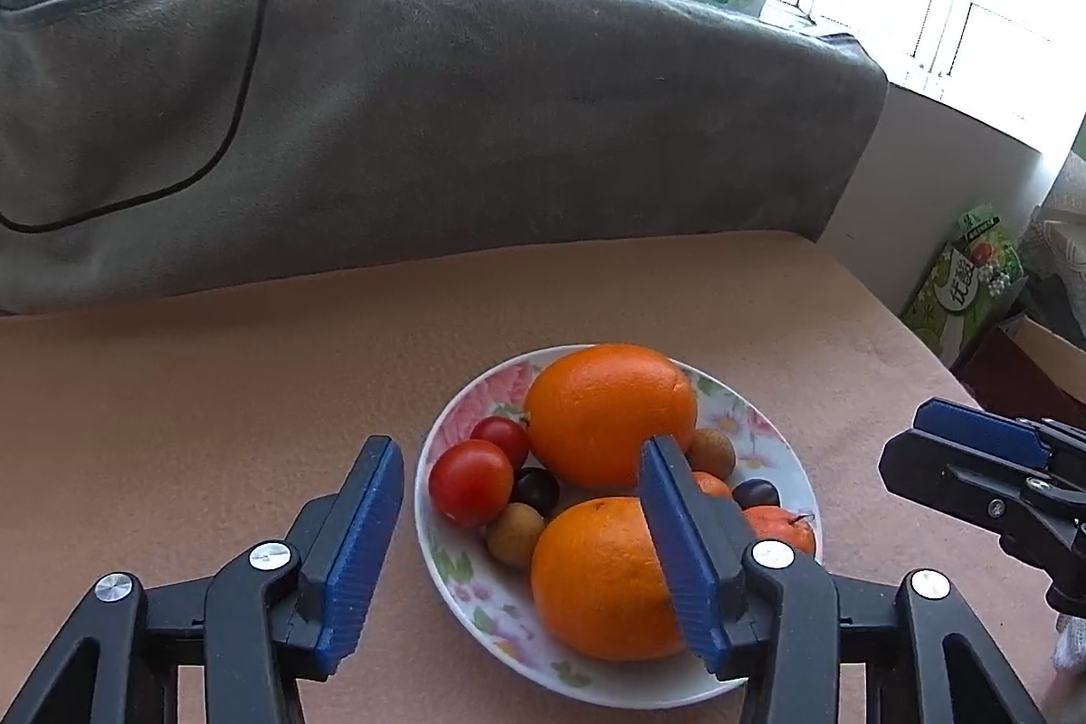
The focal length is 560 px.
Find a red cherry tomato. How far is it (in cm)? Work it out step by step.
Location: (469, 481)
Endpoints: (442, 513), (503, 451)
Apparent size = √((503 - 442)² + (513 - 451)²) = 87 px
Real size ≈ 3.2 cm
Distance from the camera = focal length · real size / apparent size = 560 · 3.2 / 87 = 20.6 cm
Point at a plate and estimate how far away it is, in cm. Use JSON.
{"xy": [489, 595], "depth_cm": 18.3}
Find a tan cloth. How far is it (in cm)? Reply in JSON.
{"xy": [87, 407], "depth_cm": 22.4}
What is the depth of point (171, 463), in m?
0.217
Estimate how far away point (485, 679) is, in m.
0.173
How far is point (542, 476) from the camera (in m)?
0.227
